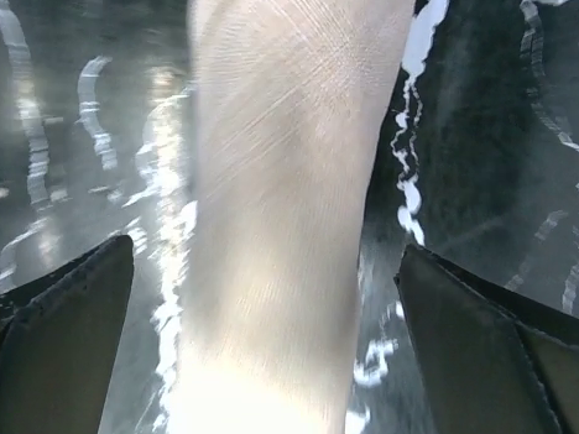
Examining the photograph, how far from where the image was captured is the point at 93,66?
164 mm

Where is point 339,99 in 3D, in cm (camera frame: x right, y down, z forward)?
(1.5, -3.6, 14.7)

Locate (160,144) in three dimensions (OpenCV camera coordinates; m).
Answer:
(-0.047, -0.026, 0.172)

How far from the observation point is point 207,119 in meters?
0.159

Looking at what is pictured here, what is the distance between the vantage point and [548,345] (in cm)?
7.5

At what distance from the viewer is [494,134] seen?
15.8 centimetres

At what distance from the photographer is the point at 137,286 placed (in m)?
0.196

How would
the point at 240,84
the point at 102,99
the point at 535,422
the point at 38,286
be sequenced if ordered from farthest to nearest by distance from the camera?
the point at 102,99 > the point at 240,84 > the point at 38,286 > the point at 535,422

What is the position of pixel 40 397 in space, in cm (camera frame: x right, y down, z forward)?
(-4.7, 3.4, 9.1)

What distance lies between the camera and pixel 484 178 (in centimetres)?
16.4

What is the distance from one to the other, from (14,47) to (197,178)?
8.1cm

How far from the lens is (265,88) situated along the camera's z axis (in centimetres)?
14.7

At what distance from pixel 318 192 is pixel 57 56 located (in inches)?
4.10

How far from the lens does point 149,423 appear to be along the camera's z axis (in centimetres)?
22.3

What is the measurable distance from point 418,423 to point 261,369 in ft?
0.259

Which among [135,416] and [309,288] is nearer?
[309,288]

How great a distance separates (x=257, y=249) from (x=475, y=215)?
2.97 inches

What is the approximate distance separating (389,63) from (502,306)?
0.083 m

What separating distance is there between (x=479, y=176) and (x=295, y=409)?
0.101 m

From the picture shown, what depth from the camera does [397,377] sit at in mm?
197

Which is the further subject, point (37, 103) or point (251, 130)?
point (37, 103)

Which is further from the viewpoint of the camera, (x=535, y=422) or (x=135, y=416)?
(x=135, y=416)

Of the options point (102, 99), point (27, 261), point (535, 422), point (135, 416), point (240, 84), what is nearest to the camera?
point (535, 422)
